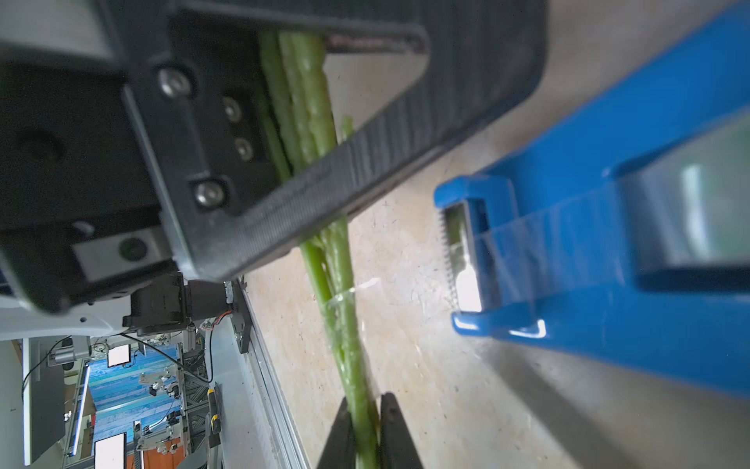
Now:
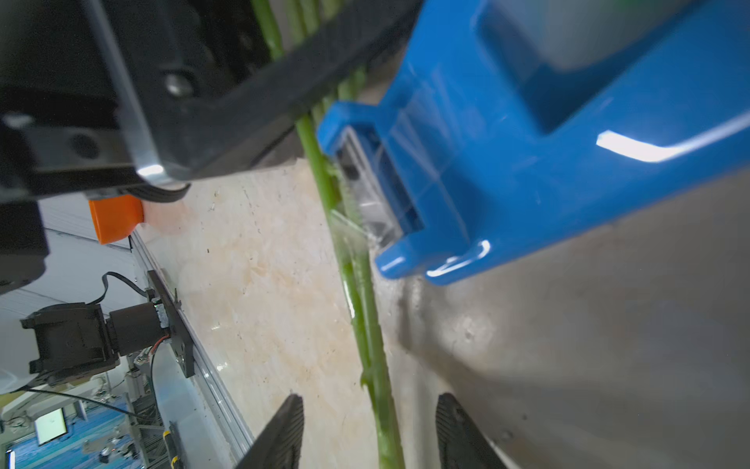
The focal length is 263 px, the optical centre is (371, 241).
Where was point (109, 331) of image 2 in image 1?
[186, 297]
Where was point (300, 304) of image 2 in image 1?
[376, 332]
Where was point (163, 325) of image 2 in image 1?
[228, 301]
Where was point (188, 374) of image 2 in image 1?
[242, 350]
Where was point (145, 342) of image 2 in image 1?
[212, 313]
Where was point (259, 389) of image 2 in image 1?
[312, 391]
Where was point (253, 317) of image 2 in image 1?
[320, 324]
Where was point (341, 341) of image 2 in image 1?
[419, 386]
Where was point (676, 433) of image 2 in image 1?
out of view
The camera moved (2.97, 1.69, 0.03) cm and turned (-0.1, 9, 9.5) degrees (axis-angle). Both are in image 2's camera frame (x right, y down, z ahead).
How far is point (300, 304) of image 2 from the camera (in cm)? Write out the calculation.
In image 1: (376, 332)
Lens distortion: small
With the camera's turn undone = (376, 332) rotated by (0.1, -9, -9.5) degrees = (350, 333)
Shift in x = 350 − 300 = 50 px
Pixels from centre = 350 − 371 = -21 px
Depth = (focal length × move right − pixels from centre × move ahead) / shift = (263 × 2.97 − (-21) × 0.03) / 50 = (781.11 − (-0.63)) / 50 = 781.74 / 50 = 15.6 cm
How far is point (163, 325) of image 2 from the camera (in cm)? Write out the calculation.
In image 1: (228, 301)
Lens distortion: small
With the camera's turn undone = (228, 301) rotated by (0.1, -9, -9.5) degrees = (183, 335)
Shift in x = 183 − 163 = 20 px
Pixels from centre = 183 − 371 = -188 px
Depth = (focal length × move right − pixels from centre × move ahead) / shift = (263 × 2.97 − (-188) × 0.03) / 20 = (781.11 − (-5.64)) / 20 = 786.75 / 20 = 39.3 cm
